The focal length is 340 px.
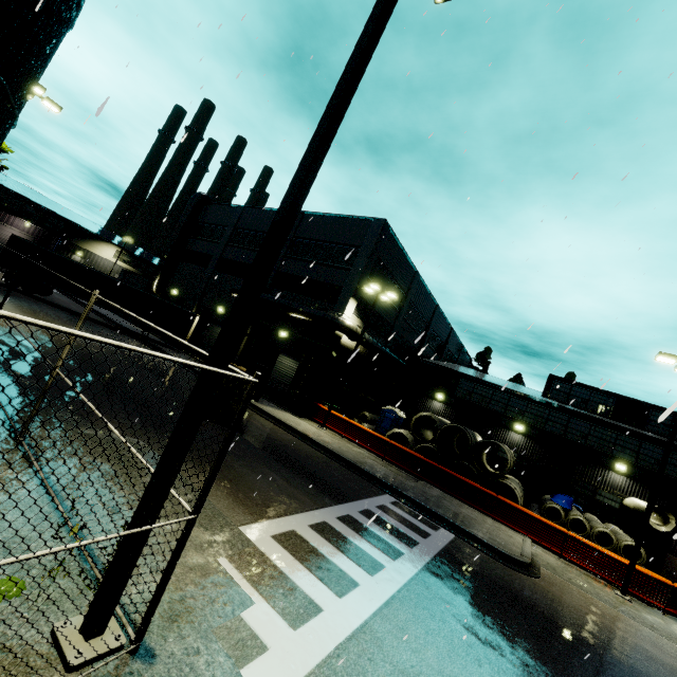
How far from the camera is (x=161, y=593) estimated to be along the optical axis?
3600 millimetres

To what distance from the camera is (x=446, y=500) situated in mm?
16062

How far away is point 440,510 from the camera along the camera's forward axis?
13.9 meters

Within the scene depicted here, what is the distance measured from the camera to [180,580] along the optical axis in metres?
4.77

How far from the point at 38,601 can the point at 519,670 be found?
7777mm

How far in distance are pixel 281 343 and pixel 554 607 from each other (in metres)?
20.8

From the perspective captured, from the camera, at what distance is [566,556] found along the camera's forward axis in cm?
1471

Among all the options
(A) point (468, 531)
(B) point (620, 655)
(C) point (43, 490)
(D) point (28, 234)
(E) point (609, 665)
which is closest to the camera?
(C) point (43, 490)

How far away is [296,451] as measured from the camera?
14.5 m

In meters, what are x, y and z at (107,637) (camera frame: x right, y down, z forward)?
(-2.39, 3.09, 3.50)

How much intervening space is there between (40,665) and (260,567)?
11.0ft

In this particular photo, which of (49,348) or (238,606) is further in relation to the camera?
(49,348)

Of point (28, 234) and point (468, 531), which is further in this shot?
point (28, 234)

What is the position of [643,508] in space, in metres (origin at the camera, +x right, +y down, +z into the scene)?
(15.50, 8.62, 17.19)

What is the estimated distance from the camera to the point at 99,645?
3.39 m

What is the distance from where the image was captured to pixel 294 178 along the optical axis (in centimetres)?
398

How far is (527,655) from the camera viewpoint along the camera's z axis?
268 inches

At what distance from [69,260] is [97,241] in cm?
3112

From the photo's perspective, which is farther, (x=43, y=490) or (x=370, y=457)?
(x=370, y=457)

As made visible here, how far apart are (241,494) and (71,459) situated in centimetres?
366

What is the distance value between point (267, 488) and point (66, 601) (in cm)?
585

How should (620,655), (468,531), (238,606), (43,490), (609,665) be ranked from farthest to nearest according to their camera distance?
(468,531), (620,655), (609,665), (43,490), (238,606)

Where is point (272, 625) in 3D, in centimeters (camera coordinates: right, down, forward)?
(-94, 409, 482)
